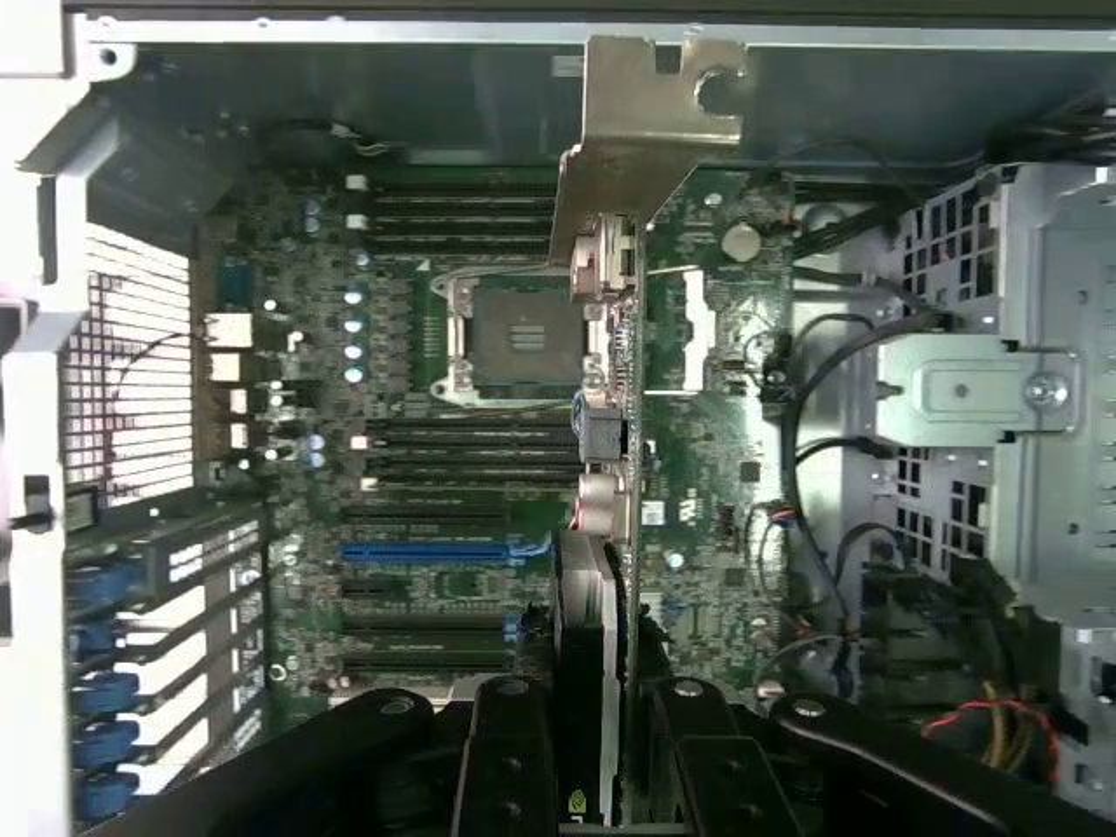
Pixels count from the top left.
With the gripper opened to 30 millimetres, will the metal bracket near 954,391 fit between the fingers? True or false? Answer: false
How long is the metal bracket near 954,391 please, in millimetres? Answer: 88 millimetres
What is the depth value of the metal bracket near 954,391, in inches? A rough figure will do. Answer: 12 inches
